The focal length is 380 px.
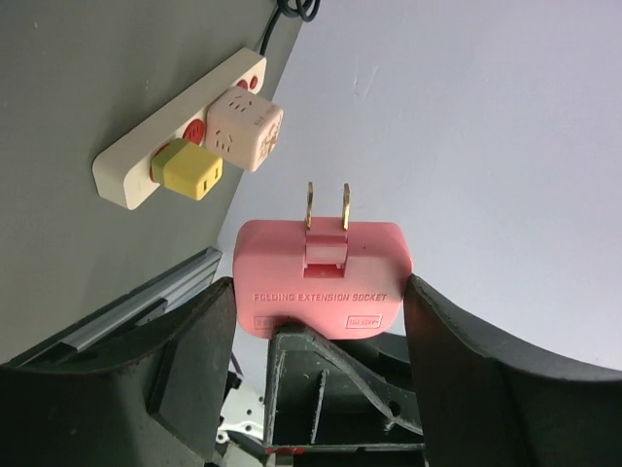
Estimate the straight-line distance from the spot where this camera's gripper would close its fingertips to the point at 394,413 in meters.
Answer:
0.084

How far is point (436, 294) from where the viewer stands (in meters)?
0.118

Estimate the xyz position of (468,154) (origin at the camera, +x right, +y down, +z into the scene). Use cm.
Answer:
(26.6, -13.9, 65.8)

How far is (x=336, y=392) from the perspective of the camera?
0.184 m

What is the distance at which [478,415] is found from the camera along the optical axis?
0.240 feet

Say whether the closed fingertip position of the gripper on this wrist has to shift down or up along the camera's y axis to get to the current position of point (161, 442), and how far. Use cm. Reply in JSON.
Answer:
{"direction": "down", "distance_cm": 2.4}

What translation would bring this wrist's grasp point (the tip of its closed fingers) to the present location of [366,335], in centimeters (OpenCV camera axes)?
(2.1, 2.4, 1.2)

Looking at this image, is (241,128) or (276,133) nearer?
(241,128)

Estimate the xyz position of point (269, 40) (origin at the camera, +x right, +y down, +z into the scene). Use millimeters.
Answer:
(-63, -261, 509)

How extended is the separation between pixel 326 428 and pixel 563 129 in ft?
2.158

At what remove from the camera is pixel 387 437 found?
19.2 cm

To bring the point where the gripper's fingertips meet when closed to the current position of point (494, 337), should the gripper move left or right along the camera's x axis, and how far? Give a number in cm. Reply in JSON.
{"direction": "right", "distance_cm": 3.9}

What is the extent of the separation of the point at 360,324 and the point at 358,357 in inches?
2.08

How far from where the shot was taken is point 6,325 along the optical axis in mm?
282

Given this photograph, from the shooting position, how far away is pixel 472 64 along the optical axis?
0.627 meters

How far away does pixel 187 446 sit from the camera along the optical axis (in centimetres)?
9.1

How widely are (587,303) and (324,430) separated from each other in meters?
0.703

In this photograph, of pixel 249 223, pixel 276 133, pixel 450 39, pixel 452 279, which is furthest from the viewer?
pixel 452 279

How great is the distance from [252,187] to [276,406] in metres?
0.574

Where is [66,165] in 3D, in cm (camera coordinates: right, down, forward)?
(-17.7, -4.8, 26.6)

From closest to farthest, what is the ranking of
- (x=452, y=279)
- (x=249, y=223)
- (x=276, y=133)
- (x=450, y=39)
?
(x=249, y=223), (x=276, y=133), (x=450, y=39), (x=452, y=279)

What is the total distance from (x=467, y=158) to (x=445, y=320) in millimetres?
630

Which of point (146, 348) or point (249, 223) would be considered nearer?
point (146, 348)

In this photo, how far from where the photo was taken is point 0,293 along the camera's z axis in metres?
0.263

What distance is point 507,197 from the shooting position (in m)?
0.665

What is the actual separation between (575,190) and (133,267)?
2.298 ft

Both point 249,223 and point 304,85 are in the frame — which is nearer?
point 249,223
